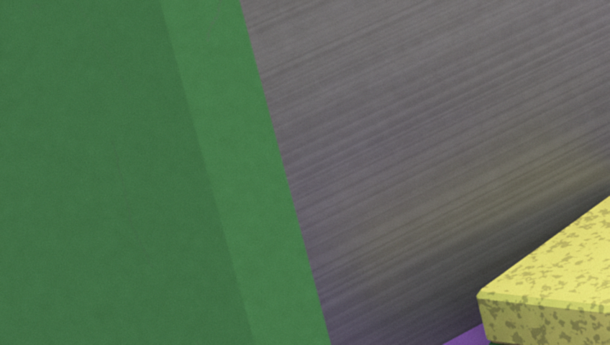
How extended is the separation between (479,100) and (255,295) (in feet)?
1.384

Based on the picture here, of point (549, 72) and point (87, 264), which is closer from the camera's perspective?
point (87, 264)

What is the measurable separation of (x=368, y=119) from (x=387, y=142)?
1.2cm

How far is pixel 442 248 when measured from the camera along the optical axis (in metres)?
0.901

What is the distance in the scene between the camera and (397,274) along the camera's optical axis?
89.1 cm

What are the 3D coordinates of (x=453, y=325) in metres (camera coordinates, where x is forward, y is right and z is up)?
(0.909, 0.056, -0.058)

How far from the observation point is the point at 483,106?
902 mm

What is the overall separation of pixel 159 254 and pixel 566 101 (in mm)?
447

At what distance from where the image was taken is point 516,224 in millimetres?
919

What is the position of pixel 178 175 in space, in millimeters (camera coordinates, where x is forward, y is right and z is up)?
(484, -25, -1)

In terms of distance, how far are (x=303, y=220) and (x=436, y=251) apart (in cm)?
6.2

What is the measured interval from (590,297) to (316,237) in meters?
0.100

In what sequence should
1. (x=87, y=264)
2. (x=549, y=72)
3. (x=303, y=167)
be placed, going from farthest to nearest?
(x=549, y=72) → (x=303, y=167) → (x=87, y=264)

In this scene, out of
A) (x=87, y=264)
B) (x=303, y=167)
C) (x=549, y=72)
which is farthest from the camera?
(x=549, y=72)

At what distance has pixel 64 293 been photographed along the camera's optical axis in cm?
52.8

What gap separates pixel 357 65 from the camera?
34.13 inches

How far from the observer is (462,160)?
900 mm

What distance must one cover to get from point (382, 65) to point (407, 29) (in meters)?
0.017

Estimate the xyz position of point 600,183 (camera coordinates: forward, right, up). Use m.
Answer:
(0.940, 0.115, -0.004)

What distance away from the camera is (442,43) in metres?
0.887

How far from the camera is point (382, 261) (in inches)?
34.89
